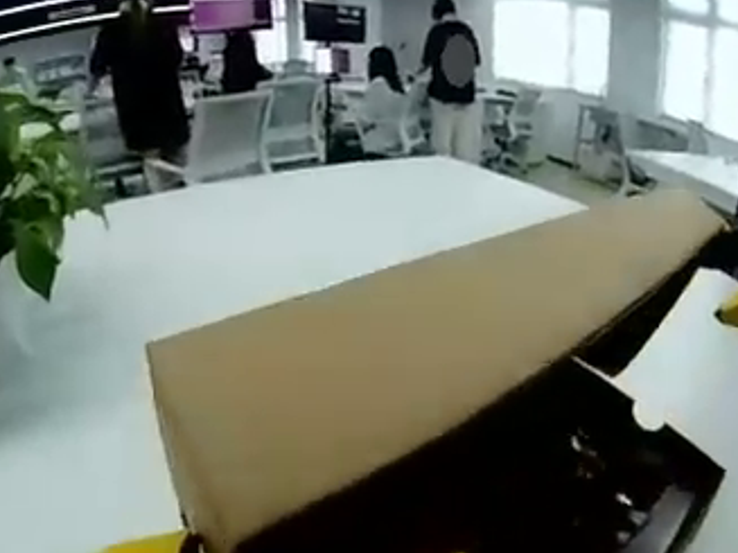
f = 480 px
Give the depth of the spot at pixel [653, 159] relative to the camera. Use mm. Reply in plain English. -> The camera sees the spot at pixel [653, 159] at a depth of 2084 mm.
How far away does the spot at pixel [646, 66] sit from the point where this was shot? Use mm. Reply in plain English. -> The spot at pixel [646, 66] has a depth from the camera of 4090 mm.
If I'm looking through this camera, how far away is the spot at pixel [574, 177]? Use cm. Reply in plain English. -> The spot at pixel [574, 177] has a depth from the camera of 476.5 cm.
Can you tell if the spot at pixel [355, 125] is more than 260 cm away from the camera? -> yes
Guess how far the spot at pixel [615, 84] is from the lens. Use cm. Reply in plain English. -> The distance from the camera to the spot at pixel [615, 84] is 443.6 cm.
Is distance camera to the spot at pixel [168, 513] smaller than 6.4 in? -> no
